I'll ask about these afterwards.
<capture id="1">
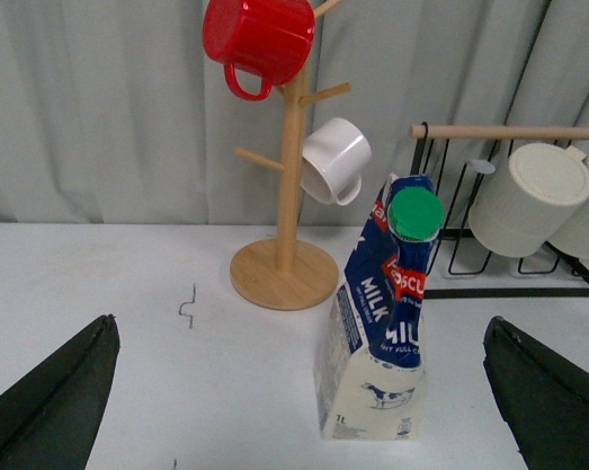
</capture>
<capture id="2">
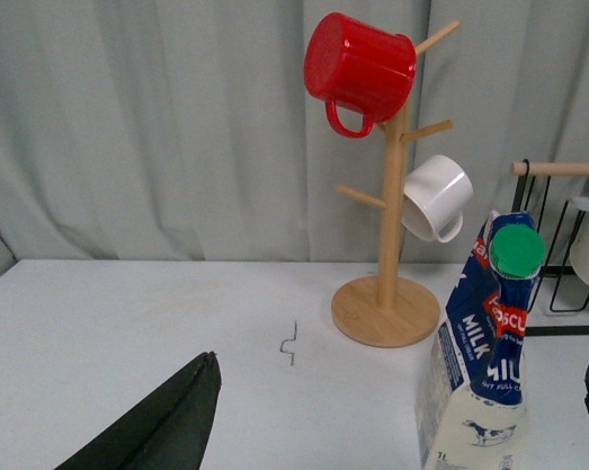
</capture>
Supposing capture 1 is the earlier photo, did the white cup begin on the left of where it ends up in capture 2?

yes

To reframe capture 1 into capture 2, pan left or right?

left

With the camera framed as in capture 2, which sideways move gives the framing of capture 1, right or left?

right

